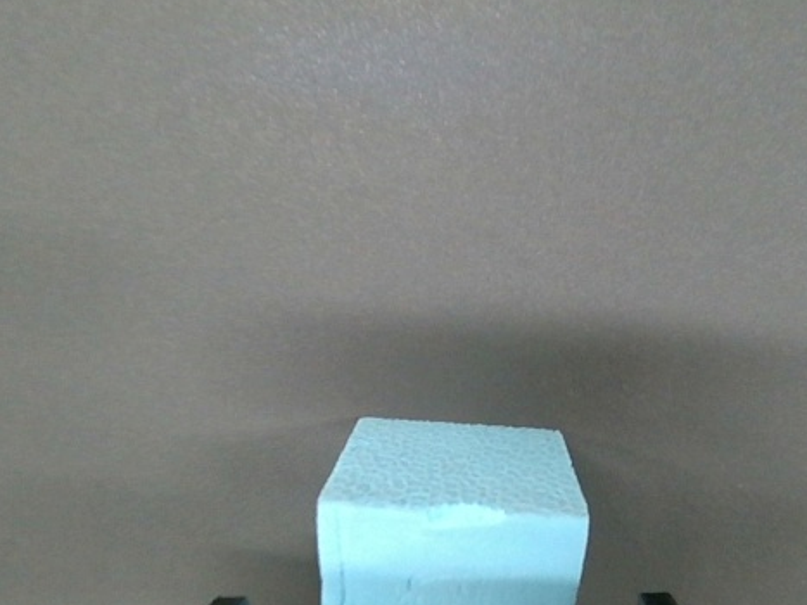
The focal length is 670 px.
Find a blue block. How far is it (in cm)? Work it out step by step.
Pixel: (451, 524)
Endpoints: (322, 578), (576, 594)
Size in the image = sqrt((576 - 322)^2 + (594 - 578)^2) = 255 px
Physical size: about 5.0 cm
Distance = focal length * physical size / size in the image = 670 * 5.0 / 255 = 13.1 cm
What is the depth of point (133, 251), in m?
0.173
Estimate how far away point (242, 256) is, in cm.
17.5
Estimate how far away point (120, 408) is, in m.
0.185
